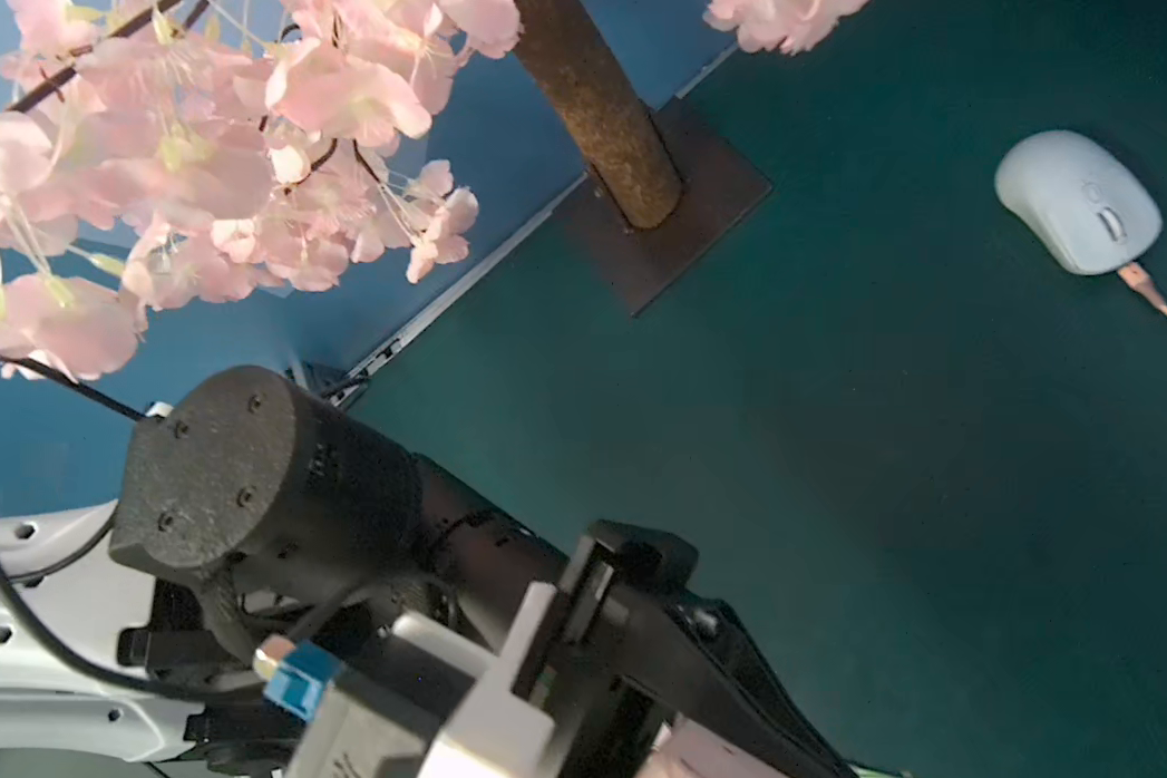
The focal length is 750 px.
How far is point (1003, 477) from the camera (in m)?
0.45
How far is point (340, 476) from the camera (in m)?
0.23
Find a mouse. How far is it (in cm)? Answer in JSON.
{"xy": [1067, 186], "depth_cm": 46.4}
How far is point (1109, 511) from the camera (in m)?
0.42
